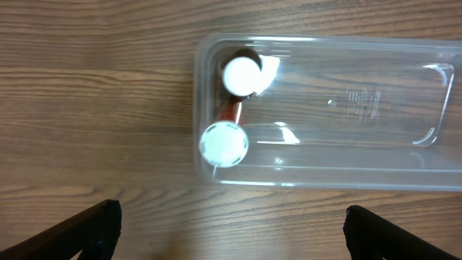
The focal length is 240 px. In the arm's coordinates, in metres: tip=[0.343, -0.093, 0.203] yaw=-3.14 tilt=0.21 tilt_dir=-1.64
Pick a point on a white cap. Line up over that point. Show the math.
White cap: pixel (224, 143)
Going straight down, the gripper lands at: (228, 153)
Offset right in the image ≈ -0.003 m
Offset up in the image ≈ 0.007 m
Image right, in the arm's axes = (cos(yaw), sin(yaw)) = (cos(-3.14), sin(-3.14)) = (-1.000, -0.002)
Image up, in the arm's axes = (-sin(yaw), cos(yaw)) = (0.002, -1.000)
Move = offset right × image right + offset up × image up = -0.003 × (-1.000, -0.002) + 0.007 × (0.002, -1.000) = (0.003, -0.007) m
Goal = tip + move = (0.343, -0.093) + (0.003, -0.007) = (0.346, -0.100) m
Distance to move = √(0.003² + (-0.007)²) = 0.008 m
Lined up already (within 0.02 m)? 0.008 < 0.02, so yes
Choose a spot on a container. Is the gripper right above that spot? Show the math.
Container: pixel (351, 102)
Going straight down, the gripper lands at: (228, 153)
Offset right in the image ≈ 0.158 m
Offset up in the image ≈ 0.021 m
Image right, in the arm's axes = (cos(yaw), sin(yaw)) = (cos(-3.14), sin(-3.14)) = (-1.000, -0.002)
Image up, in the arm's axes = (-sin(yaw), cos(yaw)) = (0.002, -1.000)
Move = offset right × image right + offset up × image up = 0.158 × (-1.000, -0.002) + 0.021 × (0.002, -1.000) = (-0.158, -0.021) m
Goal = tip + move = (0.343, -0.093) + (-0.158, -0.021) = (0.185, -0.114) m
Distance to move = √((-0.158)² + (-0.021)²) = 0.159 m
Lined up (within 0.02 m)? 0.159 ≥ 0.02, so no
